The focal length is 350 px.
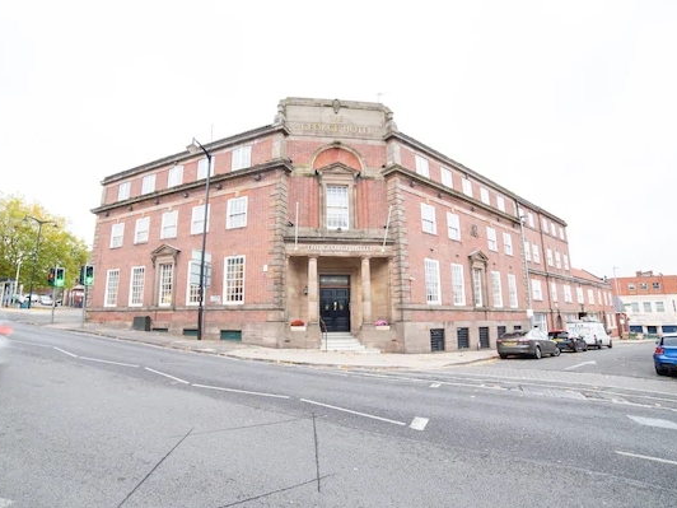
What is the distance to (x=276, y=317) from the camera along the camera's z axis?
59.6 ft

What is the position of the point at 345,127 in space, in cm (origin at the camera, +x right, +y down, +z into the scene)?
(38, -783, 2162)

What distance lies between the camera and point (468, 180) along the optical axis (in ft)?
92.0

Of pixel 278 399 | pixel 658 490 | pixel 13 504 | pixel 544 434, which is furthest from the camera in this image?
pixel 278 399

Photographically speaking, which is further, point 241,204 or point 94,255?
point 94,255

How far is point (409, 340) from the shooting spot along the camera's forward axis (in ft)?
63.3

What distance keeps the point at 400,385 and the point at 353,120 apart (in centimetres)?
1716

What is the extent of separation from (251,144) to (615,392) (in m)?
20.1

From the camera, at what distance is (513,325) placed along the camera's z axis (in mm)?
28018

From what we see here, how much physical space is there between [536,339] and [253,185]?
1774 cm

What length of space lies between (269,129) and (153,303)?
1321 centimetres

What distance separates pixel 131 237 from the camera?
24.6 m

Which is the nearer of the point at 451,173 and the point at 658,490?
the point at 658,490

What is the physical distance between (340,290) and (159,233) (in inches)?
516

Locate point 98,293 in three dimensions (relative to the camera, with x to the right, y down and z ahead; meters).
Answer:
(-17.82, 2.90, 24.87)

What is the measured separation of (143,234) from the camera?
78.7 feet

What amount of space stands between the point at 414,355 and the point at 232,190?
1418cm

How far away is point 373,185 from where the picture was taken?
21.4m

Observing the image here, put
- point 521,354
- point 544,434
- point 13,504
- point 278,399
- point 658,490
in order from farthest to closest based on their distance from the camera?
point 521,354
point 278,399
point 544,434
point 658,490
point 13,504

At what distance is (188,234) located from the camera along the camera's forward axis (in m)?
22.0

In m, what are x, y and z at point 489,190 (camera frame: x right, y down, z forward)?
(12.69, -5.42, 30.24)

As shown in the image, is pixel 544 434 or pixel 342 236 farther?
pixel 342 236

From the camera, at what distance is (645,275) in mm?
66297
